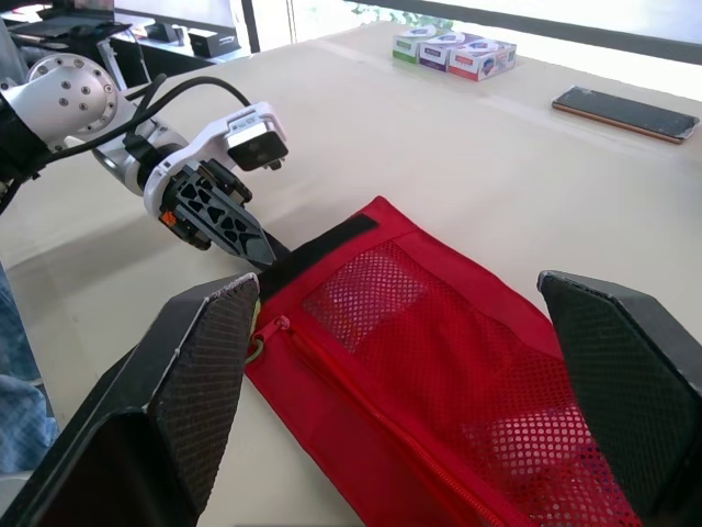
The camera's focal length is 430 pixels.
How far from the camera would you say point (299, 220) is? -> It's about 15 in away.
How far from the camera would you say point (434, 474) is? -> It's about 9 in away.
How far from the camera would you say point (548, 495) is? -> It's about 8 in away.
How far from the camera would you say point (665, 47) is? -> It's about 26 in away.
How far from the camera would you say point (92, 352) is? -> It's about 12 in away.
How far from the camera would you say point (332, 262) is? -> It's about 13 in away.
